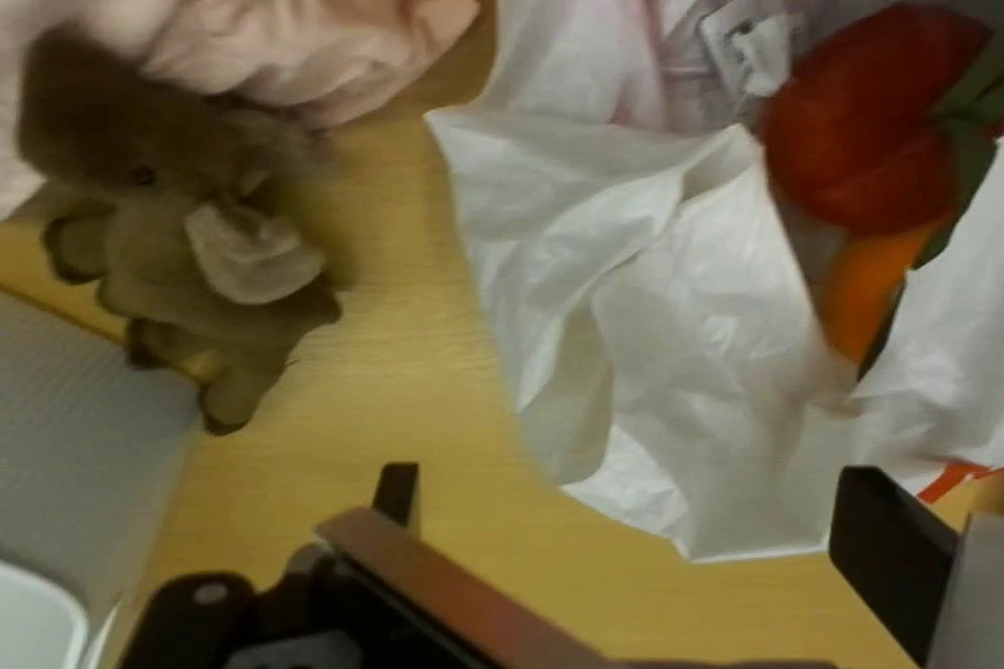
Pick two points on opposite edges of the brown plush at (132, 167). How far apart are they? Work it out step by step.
Physical size ≈ 16.3 cm
Edges: (25, 71), (312, 329)
Apparent size = √((312 - 25)² + (329 - 71)²) = 386 px
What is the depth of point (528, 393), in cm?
31.7
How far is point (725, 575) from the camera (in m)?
0.522
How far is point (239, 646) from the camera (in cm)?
9.9
